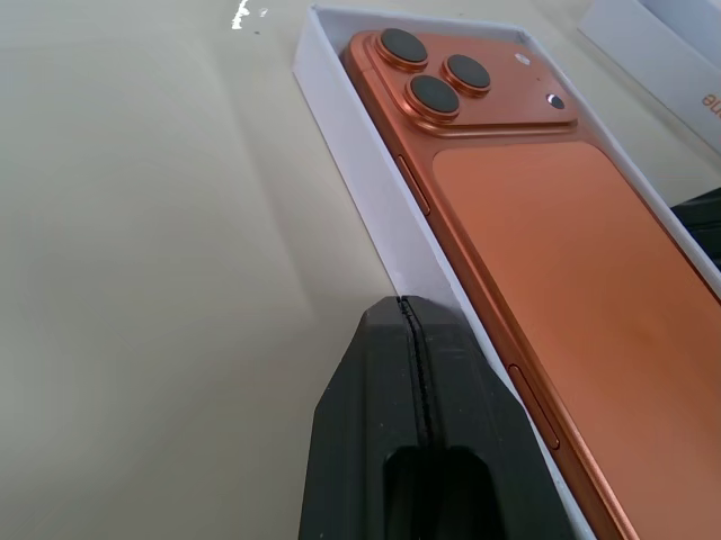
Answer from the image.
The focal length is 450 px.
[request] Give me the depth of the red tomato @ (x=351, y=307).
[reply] I can't see the red tomato here.
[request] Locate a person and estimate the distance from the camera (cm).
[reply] The camera can't see the person from here.
[request] Based on this photo, what's the distance between the spot at (x=673, y=43) and the spot at (x=613, y=345)?
[reply] My estimate is 20.8 cm.
[request] Find a white box. Give the pixel, then the depth in cm.
[reply] (x=372, y=191), 10.9 cm
[request] If I'm looking through this camera, how far away is the spot at (x=406, y=339)?
[reply] About 7.0 cm from the camera.
